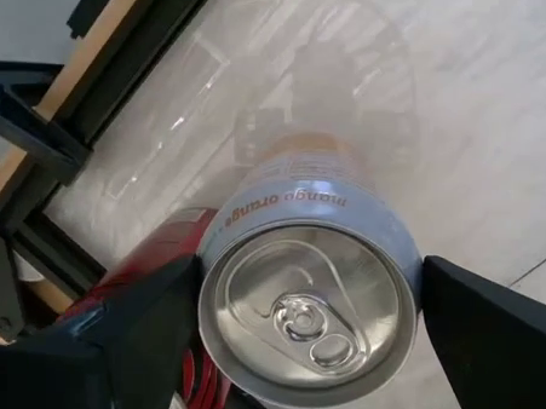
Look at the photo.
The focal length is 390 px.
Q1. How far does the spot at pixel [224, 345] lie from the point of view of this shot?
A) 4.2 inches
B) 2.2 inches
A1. A) 4.2 inches

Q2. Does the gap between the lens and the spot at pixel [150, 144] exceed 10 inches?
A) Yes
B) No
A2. B) No

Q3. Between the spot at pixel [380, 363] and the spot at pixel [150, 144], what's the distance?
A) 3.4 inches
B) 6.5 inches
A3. B) 6.5 inches

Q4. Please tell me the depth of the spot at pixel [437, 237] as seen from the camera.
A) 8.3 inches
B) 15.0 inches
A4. A) 8.3 inches

